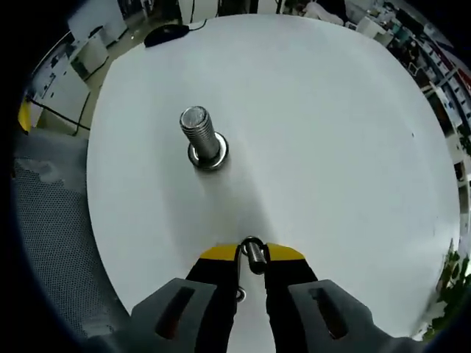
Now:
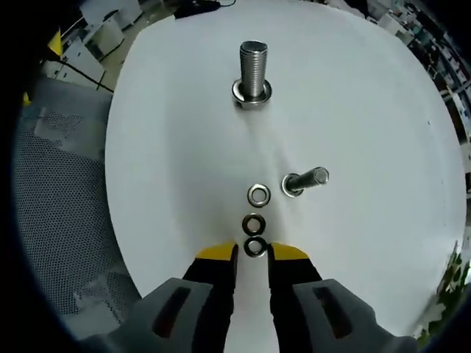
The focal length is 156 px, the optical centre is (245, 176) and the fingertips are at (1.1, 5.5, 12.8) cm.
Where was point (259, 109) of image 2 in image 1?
[217, 169]
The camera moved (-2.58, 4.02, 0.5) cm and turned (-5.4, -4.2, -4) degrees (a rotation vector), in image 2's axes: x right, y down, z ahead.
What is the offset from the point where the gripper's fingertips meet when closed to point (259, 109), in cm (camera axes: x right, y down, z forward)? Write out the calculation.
Match in image 1: (217, 169)
Lens distortion: too large to triangulate
Depth by eye ~ 13.9 cm
Right of the camera ~ 1.3 cm
Down from the camera ~ -6.4 cm
From the fingertips = (right, down, depth) - fingertips = (1.3, -6.4, 13.9) - (1.1, 5.5, 12.8) = (0.2, -11.9, 1.1) cm
Between the fingers? no
